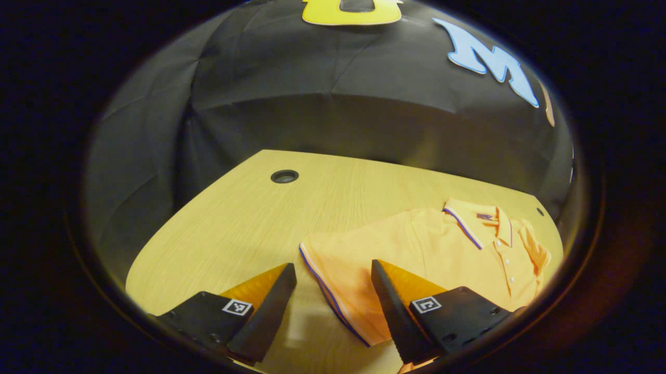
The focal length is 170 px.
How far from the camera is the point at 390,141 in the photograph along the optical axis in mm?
383

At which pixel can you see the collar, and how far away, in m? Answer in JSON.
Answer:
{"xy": [473, 223], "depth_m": 0.204}

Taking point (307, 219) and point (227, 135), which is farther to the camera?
point (227, 135)

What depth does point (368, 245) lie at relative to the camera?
189 millimetres

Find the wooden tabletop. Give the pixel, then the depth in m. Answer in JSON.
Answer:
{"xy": [234, 223], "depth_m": 0.204}

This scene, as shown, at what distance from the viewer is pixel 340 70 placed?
30.7cm

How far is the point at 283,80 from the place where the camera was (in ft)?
1.120

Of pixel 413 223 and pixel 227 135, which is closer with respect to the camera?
pixel 413 223

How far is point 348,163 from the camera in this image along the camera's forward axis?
0.390 m

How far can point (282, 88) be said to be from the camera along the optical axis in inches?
13.95

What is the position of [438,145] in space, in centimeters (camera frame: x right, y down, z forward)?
(27.3, -13.6, 35.2)

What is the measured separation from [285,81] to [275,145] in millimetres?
222

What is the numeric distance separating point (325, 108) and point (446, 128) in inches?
12.28

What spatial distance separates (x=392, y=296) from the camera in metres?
0.081

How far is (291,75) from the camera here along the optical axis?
0.330 metres

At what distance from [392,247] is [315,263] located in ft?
0.315

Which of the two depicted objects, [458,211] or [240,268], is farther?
[458,211]

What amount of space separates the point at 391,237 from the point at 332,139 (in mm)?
319

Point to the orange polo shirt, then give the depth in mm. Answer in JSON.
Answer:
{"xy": [416, 249], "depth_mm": 182}

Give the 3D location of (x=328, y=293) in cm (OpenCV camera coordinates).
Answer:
(-0.5, 10.8, 12.8)
